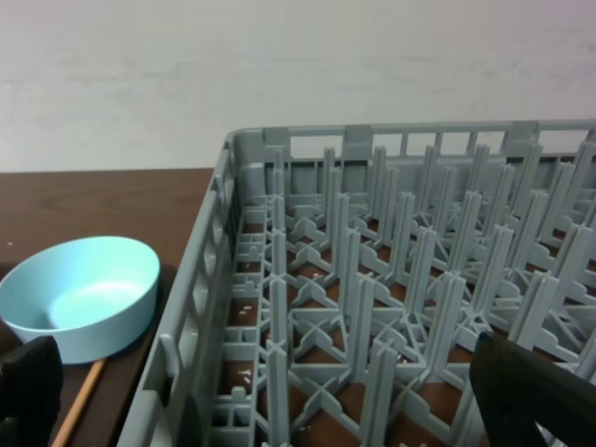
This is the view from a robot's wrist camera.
From this vantage point, how far off is the point at x=45, y=397? [centimetres]
Roughly 8.0 centimeters from the viewpoint.
From this vantage point, how far off is the point at x=281, y=381? [centimetres]
Roughly 21.0 centimeters from the viewpoint.
From this vantage point, how far off is the point at x=338, y=395? [centimetres]
Roughly 27.3 centimeters from the viewpoint.
From this vantage point, how far off is the point at x=410, y=243? [centimetres]
Roughly 39.3 centimeters from the viewpoint.
From this vantage point, how far off is the point at x=342, y=129? [centimetres]
Roughly 46.4 centimeters from the viewpoint.
From this vantage point, how far off is the point at x=145, y=384? [centimetres]
Roughly 16.7 centimeters from the viewpoint.
Depth to the point at x=337, y=273, please. [centimetres]
That's 37.3 centimeters.
